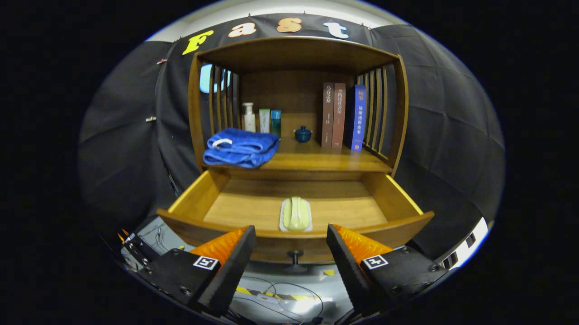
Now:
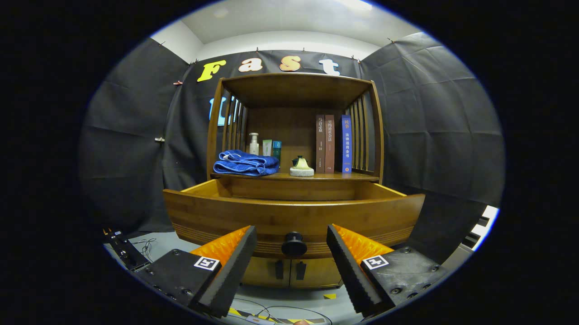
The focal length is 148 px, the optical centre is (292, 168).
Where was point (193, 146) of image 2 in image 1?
[186, 119]
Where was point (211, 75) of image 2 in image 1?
[197, 46]
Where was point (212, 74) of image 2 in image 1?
[199, 44]
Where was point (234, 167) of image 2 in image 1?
[225, 157]
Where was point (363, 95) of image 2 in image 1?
[384, 67]
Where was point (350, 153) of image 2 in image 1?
[362, 129]
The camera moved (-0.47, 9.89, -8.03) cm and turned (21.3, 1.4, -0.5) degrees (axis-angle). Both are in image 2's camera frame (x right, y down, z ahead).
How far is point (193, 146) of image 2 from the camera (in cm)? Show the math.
In image 1: (186, 119)
Lens distortion: too large to triangulate
Depth ≈ 100.4 cm
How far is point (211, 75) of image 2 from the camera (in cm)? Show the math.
In image 1: (197, 46)
Lens distortion: too large to triangulate
Depth ≈ 96.5 cm
